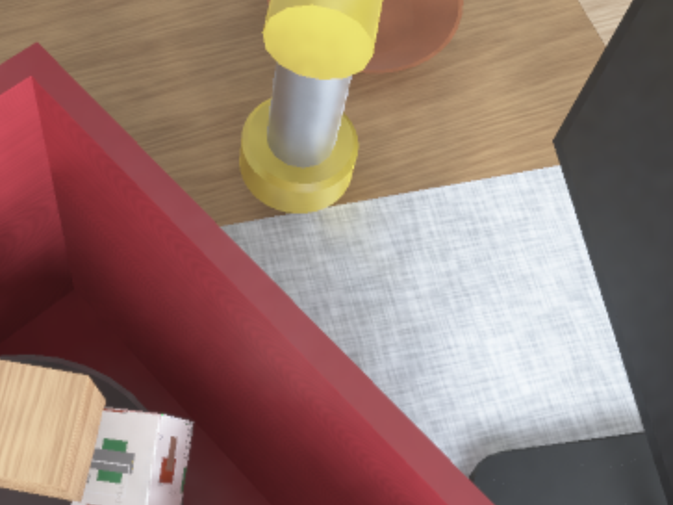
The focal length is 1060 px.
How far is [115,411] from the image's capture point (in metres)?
0.493

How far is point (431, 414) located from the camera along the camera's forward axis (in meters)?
0.649

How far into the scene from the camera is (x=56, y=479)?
436mm

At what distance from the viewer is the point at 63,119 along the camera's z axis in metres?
0.464

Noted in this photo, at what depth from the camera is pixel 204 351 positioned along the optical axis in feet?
1.700

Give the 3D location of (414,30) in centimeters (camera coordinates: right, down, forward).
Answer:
(5.6, -16.1, 77.9)

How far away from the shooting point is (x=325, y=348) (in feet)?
1.379

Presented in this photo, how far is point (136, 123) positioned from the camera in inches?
28.25

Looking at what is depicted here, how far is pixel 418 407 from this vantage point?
25.58 inches

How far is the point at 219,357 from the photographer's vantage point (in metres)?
0.505
